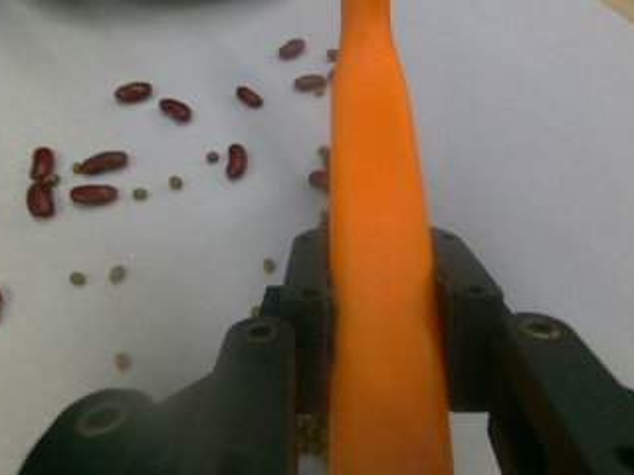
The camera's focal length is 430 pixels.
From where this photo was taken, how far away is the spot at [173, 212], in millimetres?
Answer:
The camera is 170 mm from the spot at [173, 212].
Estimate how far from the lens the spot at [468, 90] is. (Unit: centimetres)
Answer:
Somewhere near 22.5 cm.
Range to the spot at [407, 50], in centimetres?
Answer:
About 23.7 cm.
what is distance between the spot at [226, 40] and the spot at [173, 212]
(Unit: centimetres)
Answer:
roughly 11.0 cm
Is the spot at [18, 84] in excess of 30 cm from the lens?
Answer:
Nope
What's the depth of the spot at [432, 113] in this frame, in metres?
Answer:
The depth is 0.213 m.
